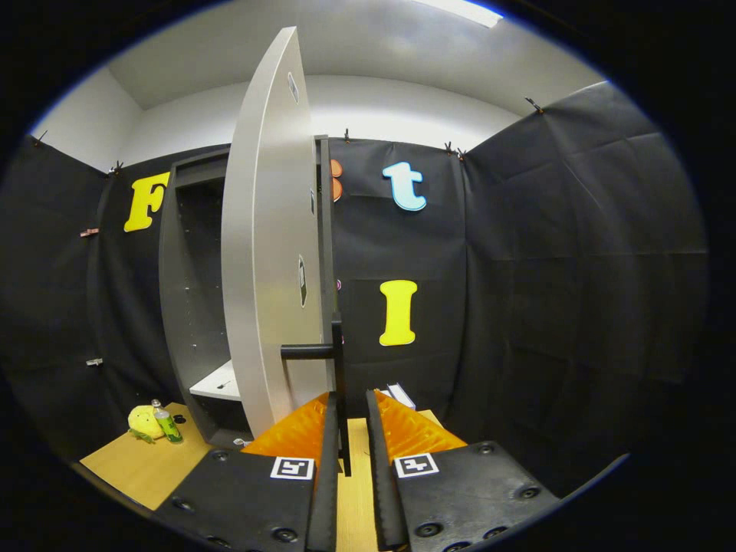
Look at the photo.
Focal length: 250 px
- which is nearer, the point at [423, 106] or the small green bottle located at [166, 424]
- the small green bottle located at [166, 424]
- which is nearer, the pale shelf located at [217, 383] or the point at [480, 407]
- the pale shelf located at [217, 383]
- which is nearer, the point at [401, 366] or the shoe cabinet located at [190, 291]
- the shoe cabinet located at [190, 291]
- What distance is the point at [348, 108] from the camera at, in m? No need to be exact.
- 0.97 m
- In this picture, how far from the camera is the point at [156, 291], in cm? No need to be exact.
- 71 cm
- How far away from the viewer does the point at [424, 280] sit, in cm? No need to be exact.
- 99 cm
